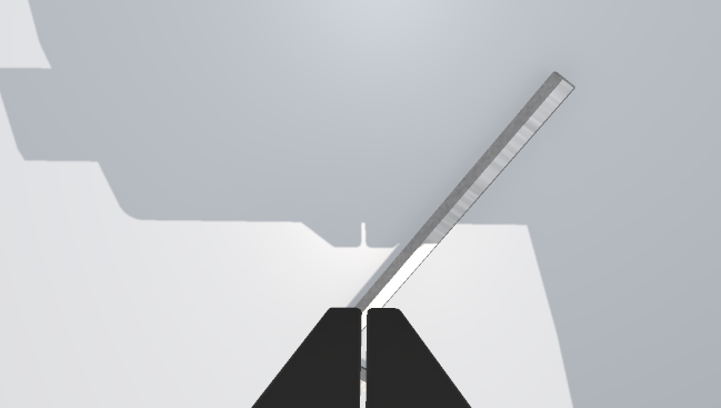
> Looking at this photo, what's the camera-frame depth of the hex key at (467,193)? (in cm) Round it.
around 11 cm
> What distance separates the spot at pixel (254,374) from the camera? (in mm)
around 138 mm
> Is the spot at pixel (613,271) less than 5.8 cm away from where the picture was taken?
no
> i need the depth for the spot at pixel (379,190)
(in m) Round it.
around 0.11 m
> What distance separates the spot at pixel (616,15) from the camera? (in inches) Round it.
around 4 in
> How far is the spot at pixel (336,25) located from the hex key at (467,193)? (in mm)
around 41 mm
